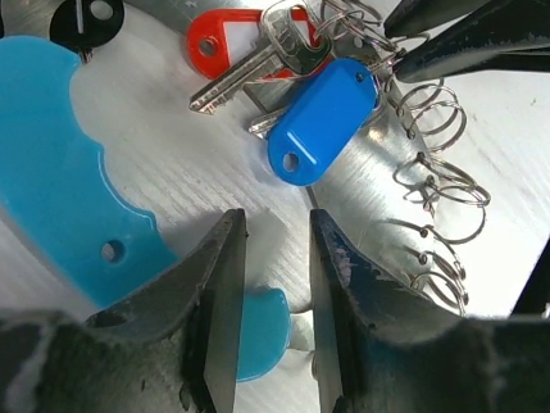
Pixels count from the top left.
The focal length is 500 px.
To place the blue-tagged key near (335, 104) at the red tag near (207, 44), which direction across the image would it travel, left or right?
Left
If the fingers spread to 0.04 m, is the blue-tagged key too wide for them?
Nope
